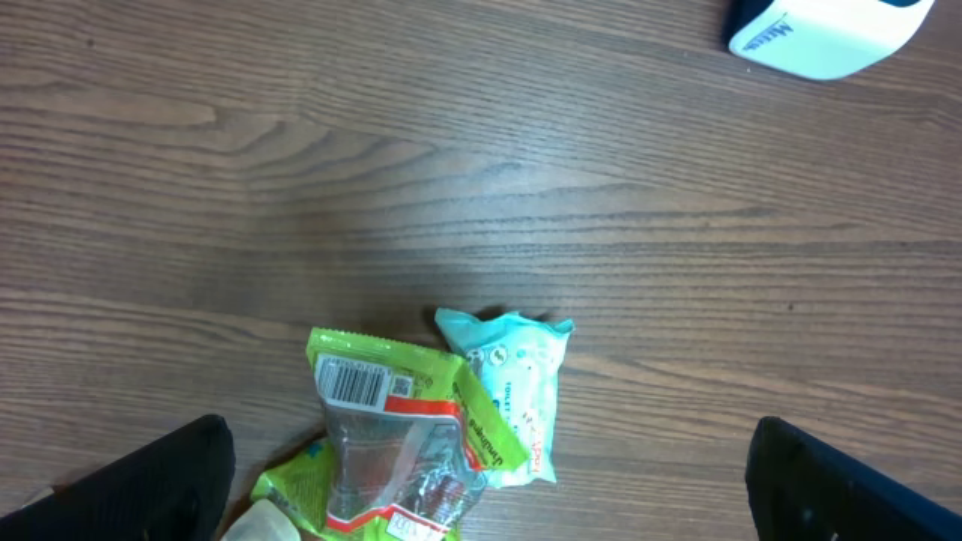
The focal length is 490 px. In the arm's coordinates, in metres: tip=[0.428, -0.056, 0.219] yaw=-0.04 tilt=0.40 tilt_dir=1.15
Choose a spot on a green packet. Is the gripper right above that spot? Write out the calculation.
Green packet: at (418, 433)
Going straight down, the gripper lands at: (427, 293)
Offset right in the image ~ -0.007 m
Offset up in the image ~ -0.066 m
Image right, in the arm's axes = (cos(yaw), sin(yaw)) = (cos(-0.04), sin(-0.04)) = (0.999, -0.040)
Image up, in the arm's axes = (-sin(yaw), cos(yaw)) = (0.040, 0.999)
Move = offset right * image right + offset up * image up = -0.007 * (0.999, -0.040) + (-0.066) * (0.040, 0.999) = (-0.010, -0.066) m
Target = tip + move = (0.428, -0.056) + (-0.010, -0.066) = (0.418, -0.122) m
Length of the move = sqrt((-0.010)**2 + (-0.066)**2) = 0.067 m
Lined up (within 0.02 m)? 0.067 >= 0.02, so no
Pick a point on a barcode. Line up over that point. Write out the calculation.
Barcode: at (352, 380)
Going straight down, the gripper lands at: (427, 293)
Offset right in the image ~ -0.040 m
Offset up in the image ~ -0.035 m
Image right, in the arm's axes = (cos(yaw), sin(yaw)) = (cos(-0.04), sin(-0.04)) = (0.999, -0.040)
Image up, in the arm's axes = (-sin(yaw), cos(yaw)) = (0.040, 0.999)
Move = offset right * image right + offset up * image up = -0.040 * (0.999, -0.040) + (-0.035) * (0.040, 0.999) = (-0.041, -0.033) m
Target = tip + move = (0.428, -0.056) + (-0.041, -0.033) = (0.387, -0.089) m
Length of the move = sqrt((-0.041)**2 + (-0.033)**2) = 0.053 m
Lined up before the move (within 0.02 m)? 0.053 >= 0.02, so no
